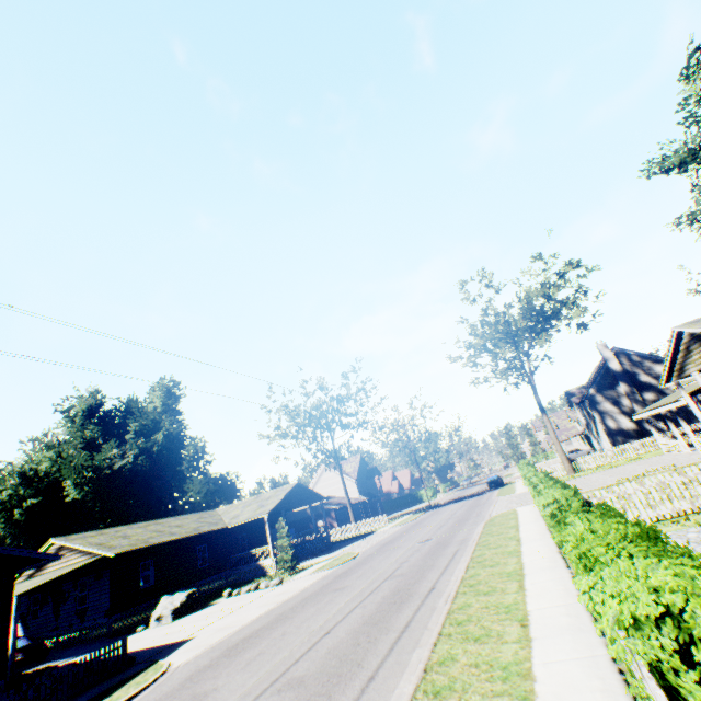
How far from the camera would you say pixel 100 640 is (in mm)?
21391

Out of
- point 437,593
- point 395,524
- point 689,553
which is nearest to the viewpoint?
point 689,553

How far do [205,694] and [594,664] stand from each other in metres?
8.75

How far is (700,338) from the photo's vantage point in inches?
682

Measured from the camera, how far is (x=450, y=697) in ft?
17.7

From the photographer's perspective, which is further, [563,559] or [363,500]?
[363,500]

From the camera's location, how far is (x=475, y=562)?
1263 centimetres

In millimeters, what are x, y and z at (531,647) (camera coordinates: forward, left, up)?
(6074, -3142, -5154)

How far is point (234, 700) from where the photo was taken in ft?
25.5

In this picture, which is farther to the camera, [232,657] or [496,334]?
[496,334]

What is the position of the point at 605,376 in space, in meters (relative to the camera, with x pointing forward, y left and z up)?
(41.38, -30.06, -3.04)

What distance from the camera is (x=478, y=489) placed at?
2226 inches

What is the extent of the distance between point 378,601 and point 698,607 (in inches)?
449

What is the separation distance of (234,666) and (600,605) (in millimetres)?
10686

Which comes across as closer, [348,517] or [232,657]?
[232,657]

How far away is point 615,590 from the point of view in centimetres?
344

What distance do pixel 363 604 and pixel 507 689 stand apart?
814cm

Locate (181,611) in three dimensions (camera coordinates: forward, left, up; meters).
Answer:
(20.72, 10.00, -15.44)

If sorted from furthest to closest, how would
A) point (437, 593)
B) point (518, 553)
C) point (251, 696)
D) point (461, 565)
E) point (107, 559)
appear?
point (107, 559) > point (461, 565) > point (518, 553) > point (437, 593) > point (251, 696)

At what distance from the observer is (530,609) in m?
7.56

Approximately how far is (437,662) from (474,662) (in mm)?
758

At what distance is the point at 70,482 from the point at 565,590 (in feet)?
164

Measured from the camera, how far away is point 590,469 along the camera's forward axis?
33.1 metres
